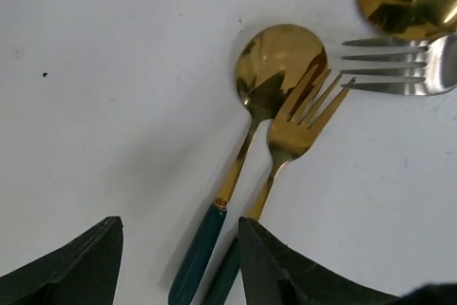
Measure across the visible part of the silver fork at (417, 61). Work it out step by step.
True size ≈ 2.4 cm
Edges: (415, 41), (421, 95)
Apparent size = √((421 - 415)² + (95 - 41)²) = 54 px
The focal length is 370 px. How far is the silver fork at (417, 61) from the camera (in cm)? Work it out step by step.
Depth = focal length × true size / apparent size = 370 × 2.4 / 54 = 16.4 cm
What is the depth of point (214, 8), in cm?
16.6
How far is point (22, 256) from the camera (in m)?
0.263
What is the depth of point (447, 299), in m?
0.033
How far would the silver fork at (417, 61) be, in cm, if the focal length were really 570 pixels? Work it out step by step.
Depth = focal length × true size / apparent size = 570 × 2.4 / 54 = 25.3 cm
